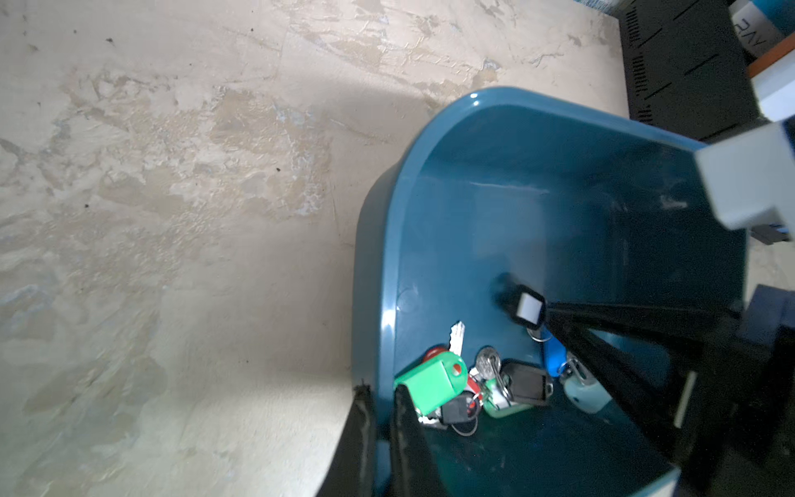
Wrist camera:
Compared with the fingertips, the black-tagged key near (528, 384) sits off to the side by 9 centimeters to the right.
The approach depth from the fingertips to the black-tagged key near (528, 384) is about 6 centimeters.
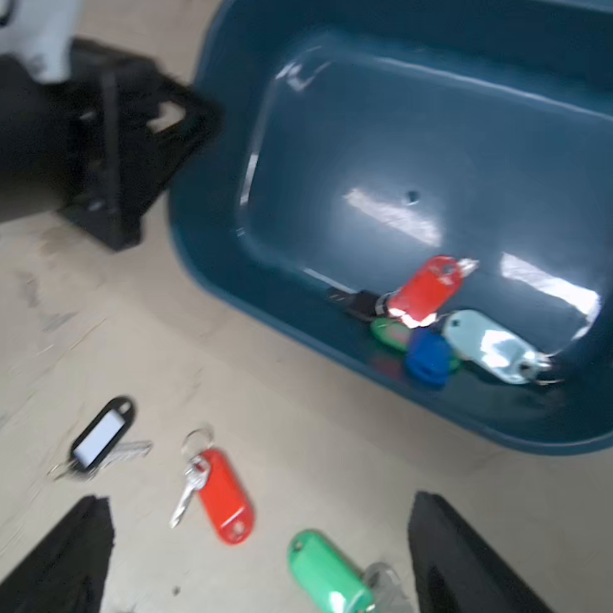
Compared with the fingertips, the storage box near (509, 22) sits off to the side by 11 centimeters to the right.
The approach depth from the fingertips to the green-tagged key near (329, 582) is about 6 centimeters.
